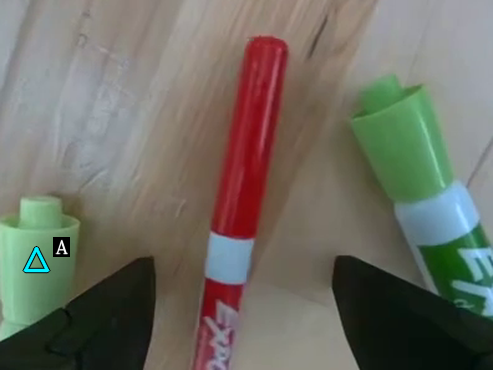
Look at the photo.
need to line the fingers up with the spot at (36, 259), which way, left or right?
left

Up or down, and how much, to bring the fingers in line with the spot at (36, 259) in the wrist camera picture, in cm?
up 1.3

